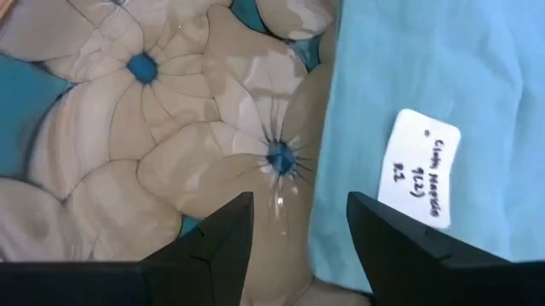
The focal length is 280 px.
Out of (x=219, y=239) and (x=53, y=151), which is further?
(x=53, y=151)

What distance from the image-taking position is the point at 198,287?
0.049 meters

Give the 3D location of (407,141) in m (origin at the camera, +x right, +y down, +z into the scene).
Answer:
(0.070, -0.007, 0.143)

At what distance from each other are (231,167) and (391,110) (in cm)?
8.9

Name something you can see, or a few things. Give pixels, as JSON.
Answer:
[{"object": "small white label", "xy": [419, 180]}]

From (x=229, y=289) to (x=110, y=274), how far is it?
0.139ft

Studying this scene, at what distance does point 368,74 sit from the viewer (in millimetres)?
142

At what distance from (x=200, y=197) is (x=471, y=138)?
0.149m

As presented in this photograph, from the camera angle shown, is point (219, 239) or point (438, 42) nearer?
point (219, 239)

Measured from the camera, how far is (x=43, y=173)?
125mm

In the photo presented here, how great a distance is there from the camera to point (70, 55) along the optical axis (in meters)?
0.129

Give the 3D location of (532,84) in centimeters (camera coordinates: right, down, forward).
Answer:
(15.7, -4.3, 16.5)

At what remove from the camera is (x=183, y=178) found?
0.132 m

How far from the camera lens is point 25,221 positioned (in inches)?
4.83

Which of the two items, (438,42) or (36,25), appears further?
(438,42)

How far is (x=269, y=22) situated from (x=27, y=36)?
0.114 meters

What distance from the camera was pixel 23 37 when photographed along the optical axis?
0.123m

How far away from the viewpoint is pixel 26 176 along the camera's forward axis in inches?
4.86
